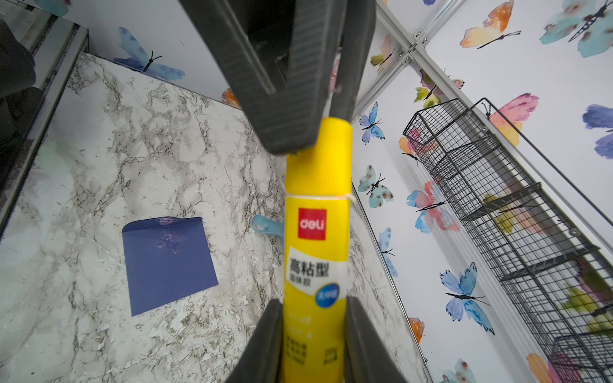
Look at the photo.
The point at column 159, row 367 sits 26.1 cm from the camera.
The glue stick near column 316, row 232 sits 6.5 cm from the camera.
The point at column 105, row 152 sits 34.9 cm from the camera.
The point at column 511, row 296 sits 42.9 cm from the camera.
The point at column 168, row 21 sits 48.5 cm from the camera.
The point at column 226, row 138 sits 53.0 cm from the camera.
